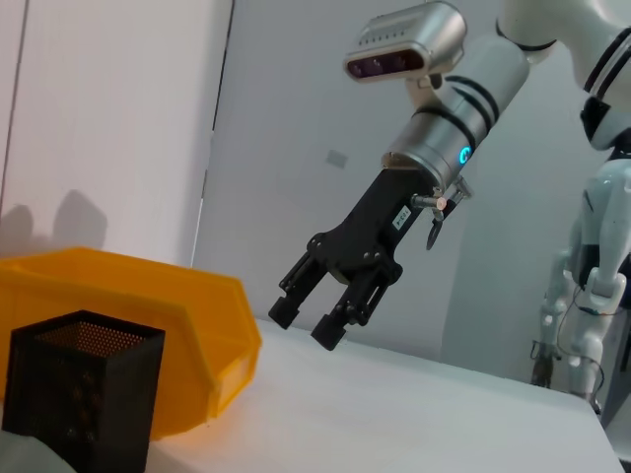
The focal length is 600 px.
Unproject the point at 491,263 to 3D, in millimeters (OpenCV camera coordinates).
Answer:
(811, 108, 2672)

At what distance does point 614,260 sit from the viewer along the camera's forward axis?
70.68 inches

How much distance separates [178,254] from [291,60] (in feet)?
1.124

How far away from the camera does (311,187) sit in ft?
3.019

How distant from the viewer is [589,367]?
1773 millimetres

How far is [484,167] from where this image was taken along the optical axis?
8.744 feet

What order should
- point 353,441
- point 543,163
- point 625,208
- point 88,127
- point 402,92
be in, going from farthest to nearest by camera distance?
point 543,163 → point 625,208 → point 402,92 → point 88,127 → point 353,441

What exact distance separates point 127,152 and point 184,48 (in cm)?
18.2

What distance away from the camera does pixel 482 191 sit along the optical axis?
105.20 inches

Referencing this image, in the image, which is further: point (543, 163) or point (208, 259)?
point (543, 163)

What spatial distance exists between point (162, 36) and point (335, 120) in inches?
10.90

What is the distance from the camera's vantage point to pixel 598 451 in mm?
629

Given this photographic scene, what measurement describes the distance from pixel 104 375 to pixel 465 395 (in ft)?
1.610

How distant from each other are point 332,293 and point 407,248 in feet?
0.436

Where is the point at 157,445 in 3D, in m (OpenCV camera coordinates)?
(-0.123, 0.169, 0.494)

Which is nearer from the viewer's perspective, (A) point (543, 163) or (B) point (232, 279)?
(B) point (232, 279)

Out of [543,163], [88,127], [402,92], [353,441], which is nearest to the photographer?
[353,441]

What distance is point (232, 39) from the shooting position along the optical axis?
933mm

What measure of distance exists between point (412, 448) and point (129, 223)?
445mm

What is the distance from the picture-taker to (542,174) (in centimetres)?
259.7

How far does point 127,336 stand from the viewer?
0.445 meters

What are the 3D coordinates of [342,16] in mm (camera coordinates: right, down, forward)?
(50, -329, 892)

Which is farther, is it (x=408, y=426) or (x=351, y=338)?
(x=351, y=338)
